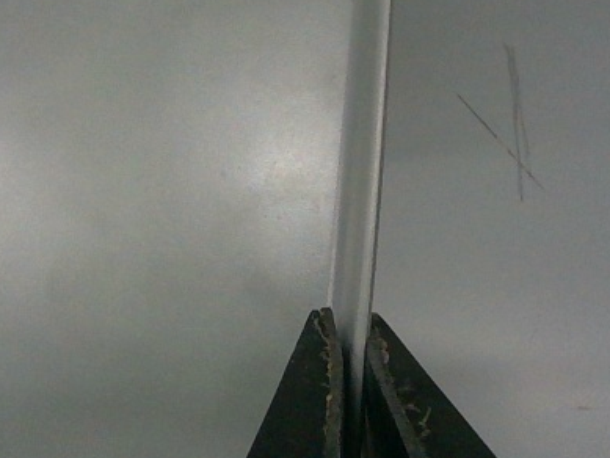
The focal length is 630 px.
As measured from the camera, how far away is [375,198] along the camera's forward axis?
0.104 meters

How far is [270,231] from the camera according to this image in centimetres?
11.4

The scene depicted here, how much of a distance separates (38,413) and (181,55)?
0.243ft

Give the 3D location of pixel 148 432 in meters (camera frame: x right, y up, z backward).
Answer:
(-0.028, -0.036, -0.112)

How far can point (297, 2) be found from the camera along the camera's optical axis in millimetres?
123

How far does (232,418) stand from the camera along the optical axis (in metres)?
0.110

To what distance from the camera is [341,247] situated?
107mm

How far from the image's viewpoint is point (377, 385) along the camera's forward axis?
82mm

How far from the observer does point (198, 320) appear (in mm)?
114

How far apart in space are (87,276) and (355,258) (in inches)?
2.13

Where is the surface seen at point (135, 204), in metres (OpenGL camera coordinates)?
(-0.033, 0.005, -0.122)

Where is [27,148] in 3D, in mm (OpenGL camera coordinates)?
(-58, 17, -130)

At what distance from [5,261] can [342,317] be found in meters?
0.072

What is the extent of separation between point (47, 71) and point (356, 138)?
0.071m

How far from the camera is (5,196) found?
0.129 metres

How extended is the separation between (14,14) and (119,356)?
0.083 metres

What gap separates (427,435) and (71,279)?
0.077 metres

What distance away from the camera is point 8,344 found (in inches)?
4.78
